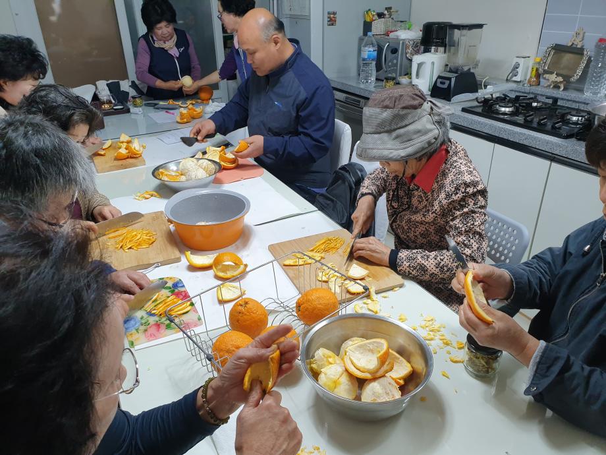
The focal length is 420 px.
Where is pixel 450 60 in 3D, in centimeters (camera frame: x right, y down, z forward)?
(117, -132, 332)

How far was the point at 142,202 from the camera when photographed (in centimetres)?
194

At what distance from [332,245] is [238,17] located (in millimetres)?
2404

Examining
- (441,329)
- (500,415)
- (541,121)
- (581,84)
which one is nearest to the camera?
(500,415)

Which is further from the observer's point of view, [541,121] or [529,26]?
[529,26]

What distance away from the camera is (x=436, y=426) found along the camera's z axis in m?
0.86

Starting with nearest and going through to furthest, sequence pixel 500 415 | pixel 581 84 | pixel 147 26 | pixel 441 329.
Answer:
pixel 500 415, pixel 441 329, pixel 581 84, pixel 147 26

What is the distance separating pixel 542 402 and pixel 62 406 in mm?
886

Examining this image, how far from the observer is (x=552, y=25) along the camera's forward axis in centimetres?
295

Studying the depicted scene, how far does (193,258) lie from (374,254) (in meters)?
0.61

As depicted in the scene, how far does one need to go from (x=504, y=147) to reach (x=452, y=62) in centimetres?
114

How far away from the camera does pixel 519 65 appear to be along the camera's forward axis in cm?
313

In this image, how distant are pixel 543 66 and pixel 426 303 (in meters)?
2.64

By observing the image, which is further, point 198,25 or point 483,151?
point 198,25

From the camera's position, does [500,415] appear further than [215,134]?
No

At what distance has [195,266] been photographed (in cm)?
142

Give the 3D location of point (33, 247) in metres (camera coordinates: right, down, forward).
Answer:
(-0.33, 0.02, 0.51)

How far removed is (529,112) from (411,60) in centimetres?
134

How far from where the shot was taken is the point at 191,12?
4852 mm

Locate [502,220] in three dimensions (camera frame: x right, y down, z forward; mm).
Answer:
(772, -27, 1622)

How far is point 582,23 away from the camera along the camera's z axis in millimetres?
2758

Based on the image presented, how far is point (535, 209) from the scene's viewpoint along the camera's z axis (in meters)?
2.46

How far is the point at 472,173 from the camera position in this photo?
4.56 feet
